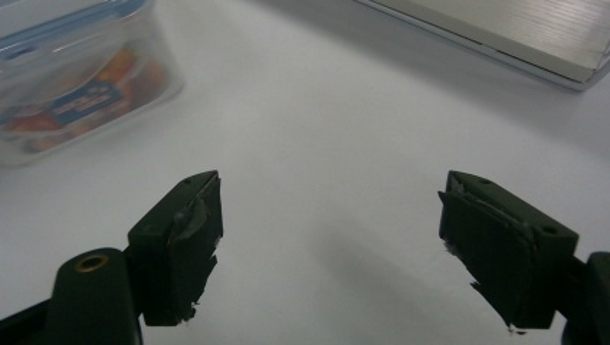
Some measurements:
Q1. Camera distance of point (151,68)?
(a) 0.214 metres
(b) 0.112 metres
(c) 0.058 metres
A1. (a)

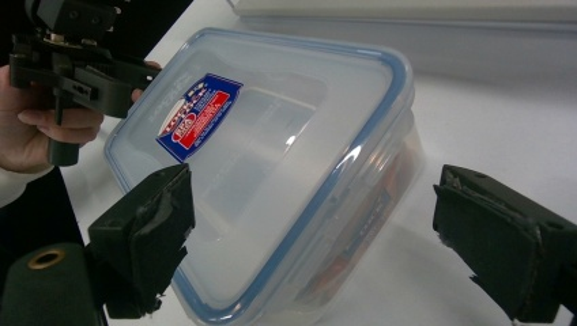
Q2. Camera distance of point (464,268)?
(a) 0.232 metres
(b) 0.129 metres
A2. (b)

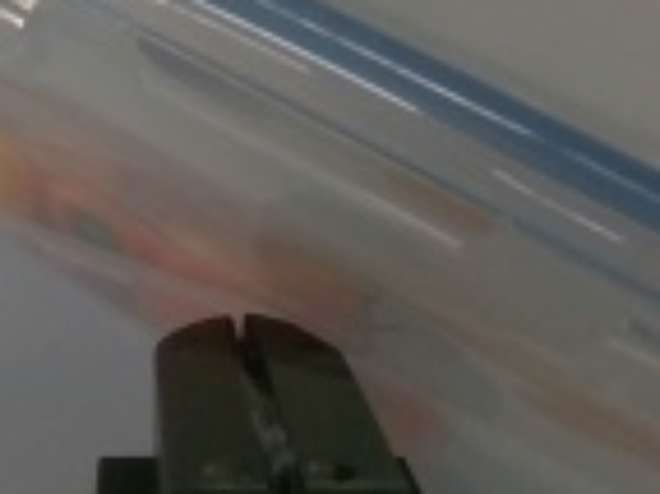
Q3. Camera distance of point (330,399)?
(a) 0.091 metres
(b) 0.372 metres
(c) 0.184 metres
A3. (a)

